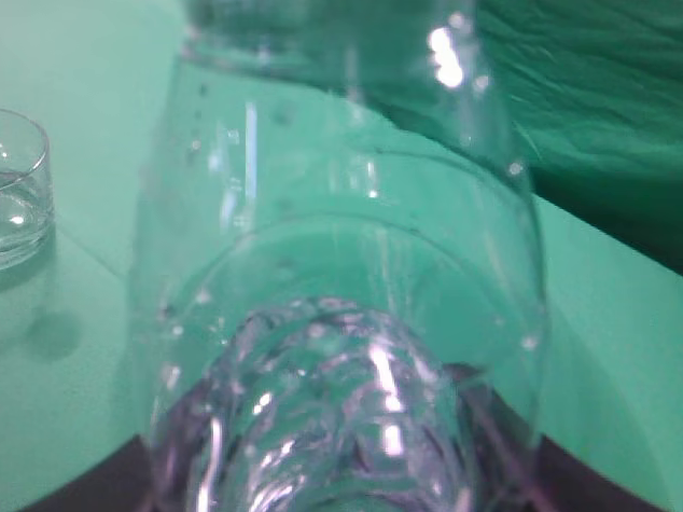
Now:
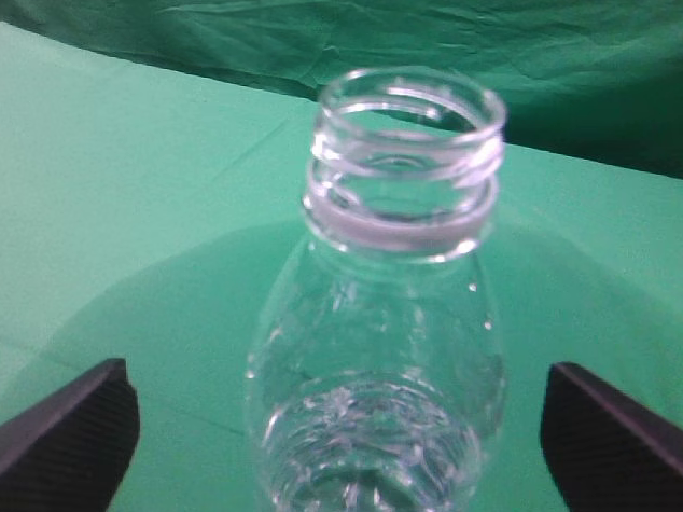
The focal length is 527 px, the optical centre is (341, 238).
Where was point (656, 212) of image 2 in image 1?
[636, 296]
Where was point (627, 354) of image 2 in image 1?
[569, 408]
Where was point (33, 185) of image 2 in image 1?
[152, 145]
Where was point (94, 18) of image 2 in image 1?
out of view
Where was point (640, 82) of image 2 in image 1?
[663, 180]
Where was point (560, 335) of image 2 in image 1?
[526, 381]
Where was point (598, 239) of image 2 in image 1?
[581, 309]
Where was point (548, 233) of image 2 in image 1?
[545, 293]
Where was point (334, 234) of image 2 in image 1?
moved
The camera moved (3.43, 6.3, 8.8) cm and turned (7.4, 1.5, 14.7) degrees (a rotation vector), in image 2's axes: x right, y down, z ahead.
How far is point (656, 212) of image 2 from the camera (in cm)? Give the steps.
In image 1: (636, 296)
Lens distortion: small
Without the rotation = (636, 296) rotated by (-7.4, -1.5, -14.7) degrees = (636, 288)
Disparity in y = 288 - 212 = 76 px
Pixels from centre = 288 - 238 = 50 px
Depth = (focal length × move down - pixels from centre × move ahead) / disparity = (527 × 6.3 - 50 × 8.8) / 76 = (3320.1 - 440) / 76 = 2880.1 / 76 = 37.9 cm
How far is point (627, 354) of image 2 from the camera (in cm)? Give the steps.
In image 1: (569, 408)
Lens distortion: small
Without the rotation = (569, 408) rotated by (-7.4, -1.5, -14.7) degrees = (608, 418)
Disparity in y = 418 - 354 = 64 px
Pixels from centre = 418 - 238 = 180 px
Depth = (focal length × move down - pixels from centre × move ahead) / disparity = (527 × 6.3 - 180 × 8.8) / 64 = (3320.1 - 1584) / 64 = 1736.1 / 64 = 27.1 cm
